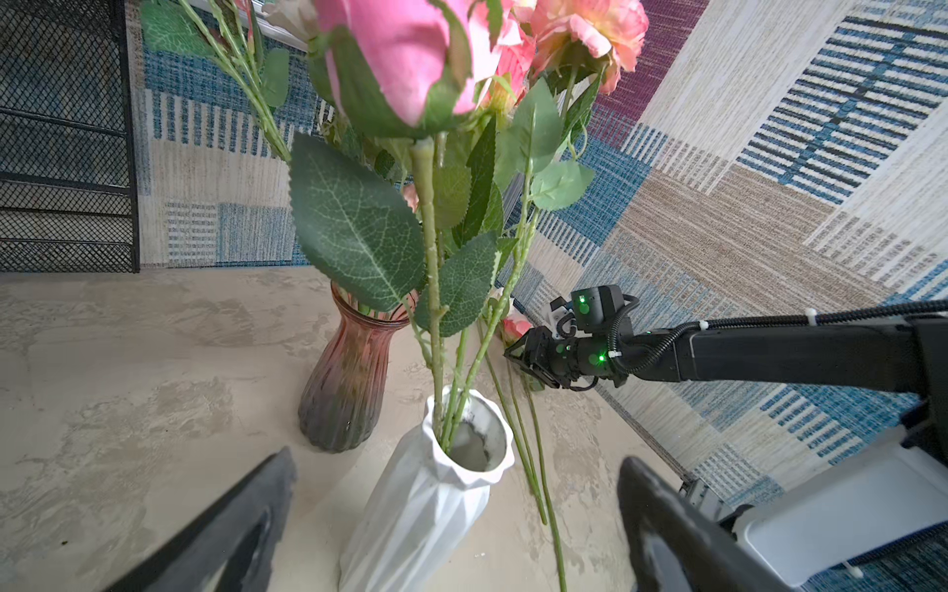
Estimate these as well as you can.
If the rose near (607, 25) is tapped gently on its left side as the camera sees it, so it shifts a bit, are the white vase near (426, 504) and the rose near (607, 25) closer together or further apart afterwards? -> further apart
A stop to keep the rose near (607, 25) from being dragged toward the gripper should go on which side of the rose near (607, 25), right or left, in the camera's view? -> left
